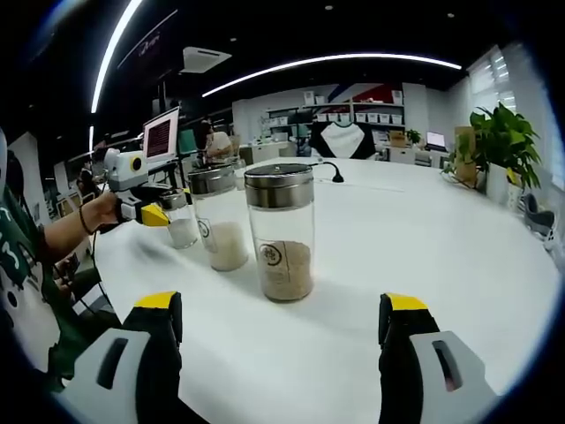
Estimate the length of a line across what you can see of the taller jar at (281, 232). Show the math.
Real span ≈ 5.0 cm
Edge pixels: (252, 235), (314, 230)
Apparent span = √((314 − 252)² + (235 − 230)²) = 62 px
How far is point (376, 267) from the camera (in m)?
0.20
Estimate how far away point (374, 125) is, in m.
3.93
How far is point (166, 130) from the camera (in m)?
0.68
